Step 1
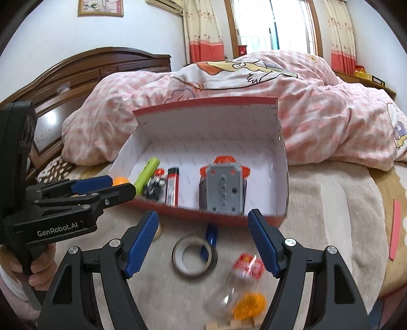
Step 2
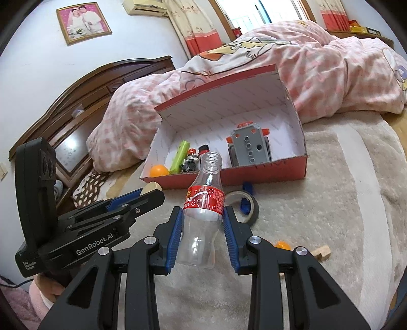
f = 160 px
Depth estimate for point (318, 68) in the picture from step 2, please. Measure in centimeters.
18.6 cm
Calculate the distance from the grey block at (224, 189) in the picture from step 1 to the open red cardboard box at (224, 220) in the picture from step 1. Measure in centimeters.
3.6 cm
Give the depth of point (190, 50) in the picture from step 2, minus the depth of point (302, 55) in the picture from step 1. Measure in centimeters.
160.2 cm
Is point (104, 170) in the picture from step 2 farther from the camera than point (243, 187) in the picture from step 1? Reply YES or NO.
YES
